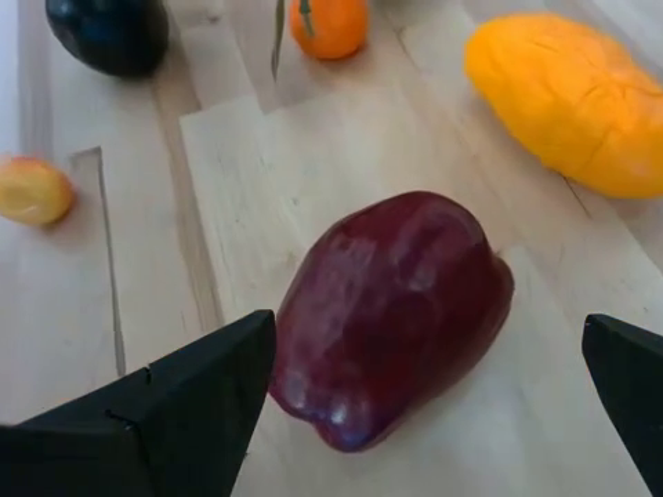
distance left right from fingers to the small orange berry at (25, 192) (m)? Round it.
Something like 0.18 m to the left.
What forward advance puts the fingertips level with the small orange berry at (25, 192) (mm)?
Something like 101 mm.
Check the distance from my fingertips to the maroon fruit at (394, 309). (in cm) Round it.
About 2 cm from the maroon fruit at (394, 309).
